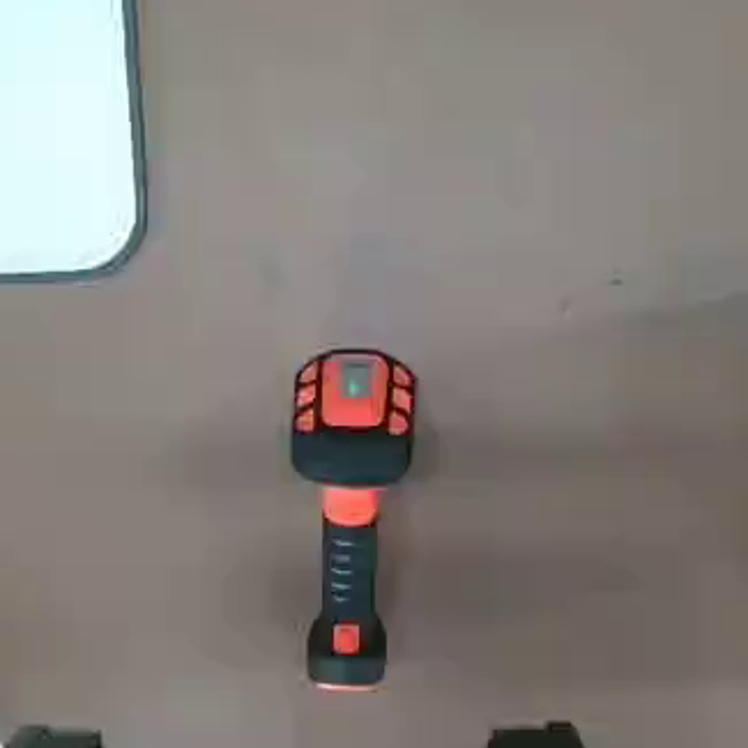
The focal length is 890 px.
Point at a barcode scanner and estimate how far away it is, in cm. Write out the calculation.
Pixel: (353, 431)
Opposite edges: (338, 689), (356, 351)
Span in the image = √((356 − 338)² + (689 − 351)²) = 338 px
Physical span ≈ 19.9 cm
Distance from the camera = focal length × physical span / span in the image = 890 × 19.9 / 338 = 52.4 cm
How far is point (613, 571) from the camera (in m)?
0.579
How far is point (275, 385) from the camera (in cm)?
56.3
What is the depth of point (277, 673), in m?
0.598
